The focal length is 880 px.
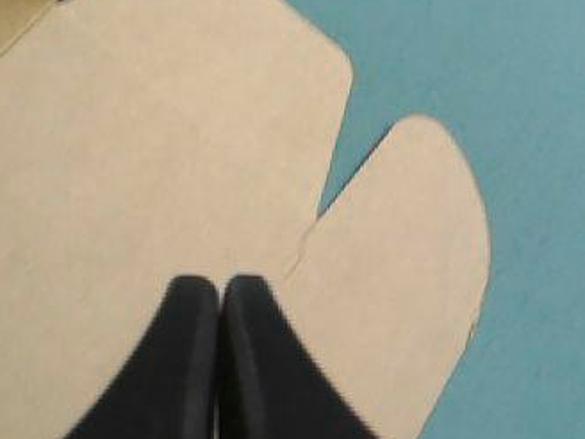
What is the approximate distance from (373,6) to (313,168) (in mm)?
117

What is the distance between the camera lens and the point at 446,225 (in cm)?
50.7

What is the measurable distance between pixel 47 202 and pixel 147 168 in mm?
55

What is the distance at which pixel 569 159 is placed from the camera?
0.546 m

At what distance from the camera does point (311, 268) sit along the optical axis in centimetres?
47.2

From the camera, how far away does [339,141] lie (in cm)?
50.0

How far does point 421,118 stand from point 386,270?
3.80 inches

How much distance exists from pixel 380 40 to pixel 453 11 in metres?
0.058

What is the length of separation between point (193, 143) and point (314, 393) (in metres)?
0.385

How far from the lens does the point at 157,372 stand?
0.093m

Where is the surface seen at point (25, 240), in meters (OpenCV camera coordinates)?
(-0.129, 0.010, 0.423)

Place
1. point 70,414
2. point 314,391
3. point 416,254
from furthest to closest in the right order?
point 416,254, point 70,414, point 314,391

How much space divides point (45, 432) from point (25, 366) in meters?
0.030

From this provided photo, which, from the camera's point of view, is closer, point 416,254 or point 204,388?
point 204,388

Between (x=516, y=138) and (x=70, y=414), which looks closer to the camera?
(x=70, y=414)

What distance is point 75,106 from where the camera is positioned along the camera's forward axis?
45.1 cm

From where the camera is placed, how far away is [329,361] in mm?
461

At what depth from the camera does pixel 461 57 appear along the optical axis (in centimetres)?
54.4

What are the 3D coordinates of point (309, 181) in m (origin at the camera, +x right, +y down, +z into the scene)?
(0.009, -0.021, 0.487)

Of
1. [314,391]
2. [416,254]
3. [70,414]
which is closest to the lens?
[314,391]

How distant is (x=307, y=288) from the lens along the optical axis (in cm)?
46.8

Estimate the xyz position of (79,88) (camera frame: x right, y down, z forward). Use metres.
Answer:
(-0.113, -0.069, 0.455)

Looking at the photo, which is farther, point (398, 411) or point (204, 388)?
point (398, 411)
